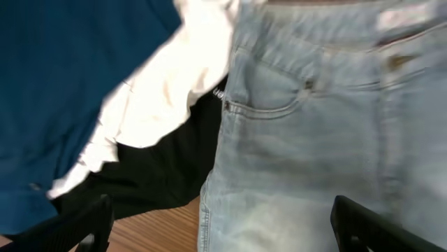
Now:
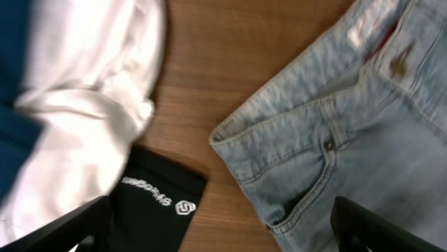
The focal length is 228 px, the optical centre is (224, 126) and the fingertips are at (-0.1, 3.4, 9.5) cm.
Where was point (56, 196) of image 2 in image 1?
[171, 81]
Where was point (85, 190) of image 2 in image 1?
[195, 83]
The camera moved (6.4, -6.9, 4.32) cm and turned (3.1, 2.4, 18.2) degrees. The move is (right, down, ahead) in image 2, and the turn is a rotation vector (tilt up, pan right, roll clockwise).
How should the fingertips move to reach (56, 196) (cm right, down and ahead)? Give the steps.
Match in image 1: (171, 81)
Lens distortion: small
Corrected for the turn = (171, 81) rotated by (-3.1, -2.4, -18.2) degrees = (152, 113)
Shift in x = 152 - 56 = 96 px
Pixels from centre = 152 - 224 = -72 px
Depth = (focal length * move right - pixels from centre * move ahead) / shift = (228 * 6.4 - (-72) * 4.32) / 96 = (1459.2 - (-311.04)) / 96 = 1770.24 / 96 = 18.4 cm
Right of the camera: about -13.8 cm
Down from the camera: about 5.7 cm
Offset = (right, down, depth) - fingertips = (-13.8, 5.7, 18.4) - (-0.1, 3.4, 9.5) = (-13.7, 2.3, 8.9) cm
Is that point where the fingertips would close? no
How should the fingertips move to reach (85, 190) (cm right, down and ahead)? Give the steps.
Match in image 1: (195, 83)
Lens distortion: small
Corrected for the turn = (195, 83) rotated by (-3.1, -2.4, -18.2) degrees = (176, 108)
Shift in x = 176 - 85 = 91 px
Pixels from centre = 176 - 224 = -48 px
Depth = (focal length * move right - pixels from centre * move ahead) / shift = (228 * 6.4 - (-48) * 4.32) / 91 = (1459.2 - (-207.36)) / 91 = 1666.56 / 91 = 18.3 cm
Right of the camera = (x - centre x) * depth / focal length = (85 - 224) * 18.3 / 228 = -11.2 cm
Down from the camera = (y - centre y) * depth / focal length = (190 - 126) * 18.3 / 228 = 5.1 cm
Offset = (right, down, depth) - fingertips = (-11.2, 5.1, 18.3) - (-0.1, 3.4, 9.5) = (-11.1, 1.7, 8.8) cm
Is that point where the fingertips would close? no
